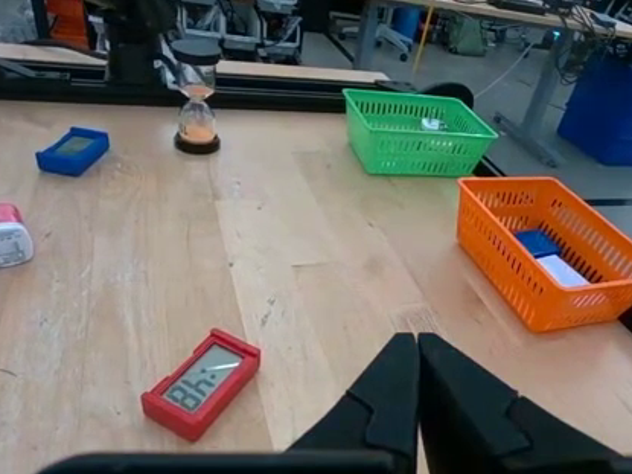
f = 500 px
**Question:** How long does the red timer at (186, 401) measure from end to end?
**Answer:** 0.062 m.

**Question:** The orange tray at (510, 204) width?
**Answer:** 0.162 m.

